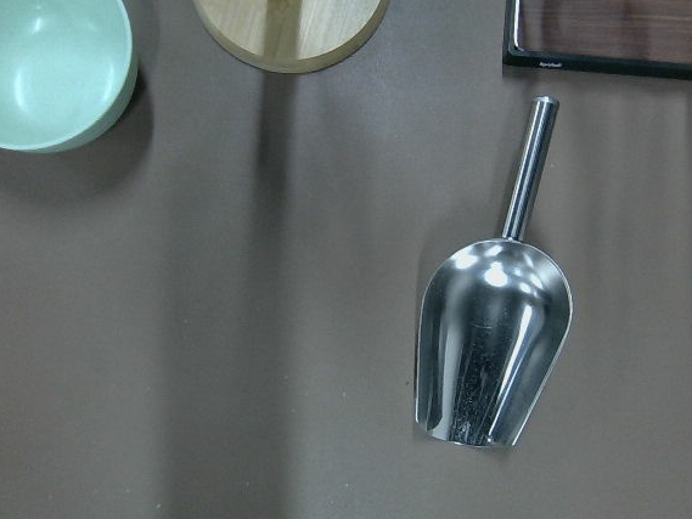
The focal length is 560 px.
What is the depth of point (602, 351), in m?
0.406
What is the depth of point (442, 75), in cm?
41.7
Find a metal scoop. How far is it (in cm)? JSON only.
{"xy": [498, 303], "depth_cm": 37.3}
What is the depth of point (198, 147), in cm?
41.3
